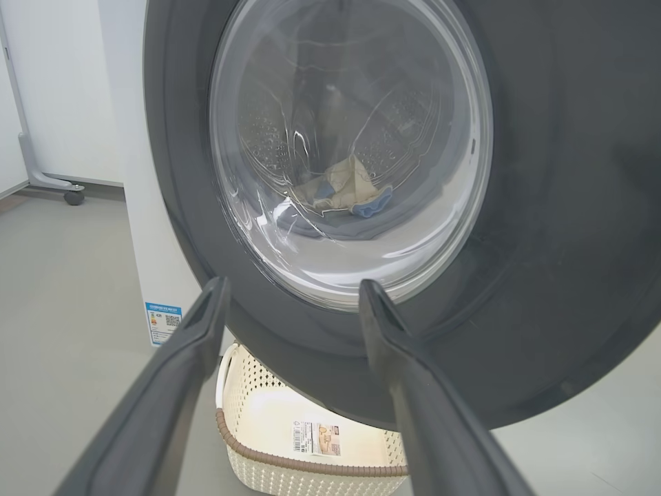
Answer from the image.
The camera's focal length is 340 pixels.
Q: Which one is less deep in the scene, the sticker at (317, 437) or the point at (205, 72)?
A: point at (205, 72)
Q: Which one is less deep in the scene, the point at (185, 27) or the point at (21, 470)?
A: point at (185, 27)
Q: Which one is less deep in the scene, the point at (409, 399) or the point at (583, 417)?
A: point at (409, 399)
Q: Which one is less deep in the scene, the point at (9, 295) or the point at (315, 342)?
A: point at (315, 342)
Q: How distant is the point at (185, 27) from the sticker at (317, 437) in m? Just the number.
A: 0.595
